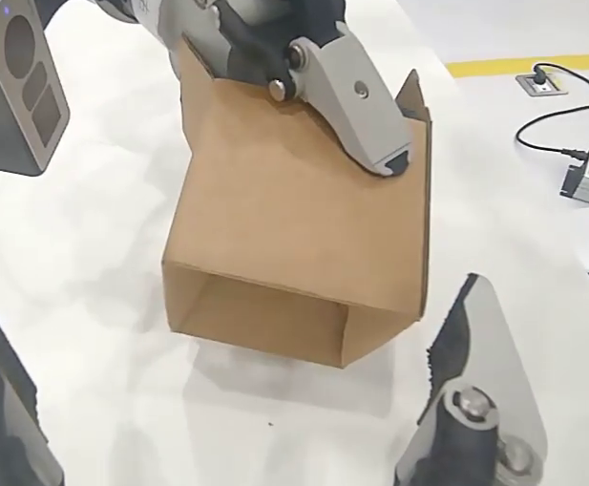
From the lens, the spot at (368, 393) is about 21.9 cm away.
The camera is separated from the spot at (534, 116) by 144.9 cm.
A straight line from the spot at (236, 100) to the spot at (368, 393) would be 14.4 cm long.
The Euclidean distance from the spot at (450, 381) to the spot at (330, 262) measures 6.3 cm.
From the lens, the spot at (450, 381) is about 8.9 cm away.
